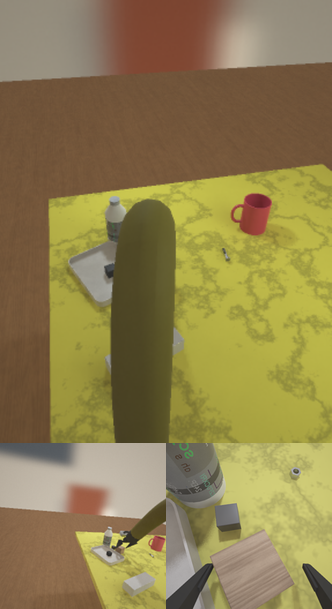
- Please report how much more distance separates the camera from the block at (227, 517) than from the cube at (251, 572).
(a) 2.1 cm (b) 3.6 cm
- b
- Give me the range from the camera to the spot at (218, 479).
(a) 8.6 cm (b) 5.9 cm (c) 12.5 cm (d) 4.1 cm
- c
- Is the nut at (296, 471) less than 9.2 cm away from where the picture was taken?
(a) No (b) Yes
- a
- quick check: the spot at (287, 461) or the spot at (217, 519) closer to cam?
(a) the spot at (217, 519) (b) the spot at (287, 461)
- a
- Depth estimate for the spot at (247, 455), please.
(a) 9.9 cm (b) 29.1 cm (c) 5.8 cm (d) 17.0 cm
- d
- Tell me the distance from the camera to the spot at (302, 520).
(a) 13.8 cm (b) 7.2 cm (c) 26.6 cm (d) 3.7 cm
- a
